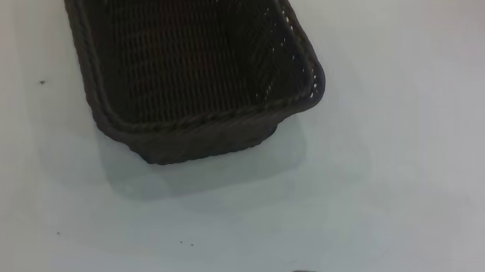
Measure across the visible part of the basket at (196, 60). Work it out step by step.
Real span ≈ 19.6 cm
Edge pixels: (82, 74), (302, 31)
Span in pixels = √((302 - 82)² + (74 - 31)²) = 224 px
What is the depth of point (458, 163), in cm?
53.9
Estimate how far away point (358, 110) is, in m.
0.564
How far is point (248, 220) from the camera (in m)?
0.484
